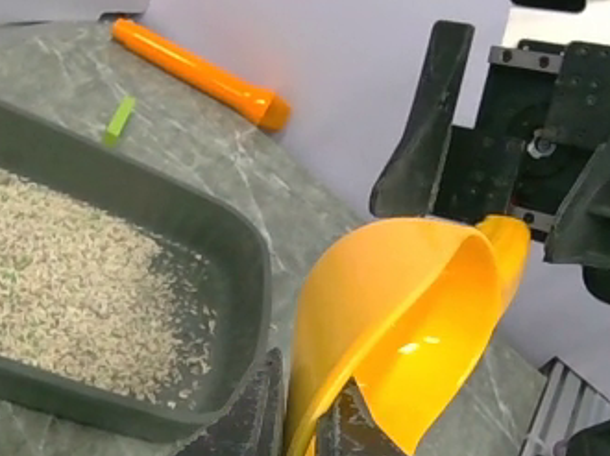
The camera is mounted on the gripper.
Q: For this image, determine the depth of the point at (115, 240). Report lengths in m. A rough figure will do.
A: 0.67 m
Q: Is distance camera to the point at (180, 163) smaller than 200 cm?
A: yes
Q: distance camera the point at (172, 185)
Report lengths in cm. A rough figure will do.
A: 68 cm
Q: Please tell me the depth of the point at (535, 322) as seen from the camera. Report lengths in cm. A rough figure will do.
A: 91 cm
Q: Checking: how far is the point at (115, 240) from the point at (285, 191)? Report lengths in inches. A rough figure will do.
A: 10 in
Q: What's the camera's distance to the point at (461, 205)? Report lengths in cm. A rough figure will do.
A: 39 cm
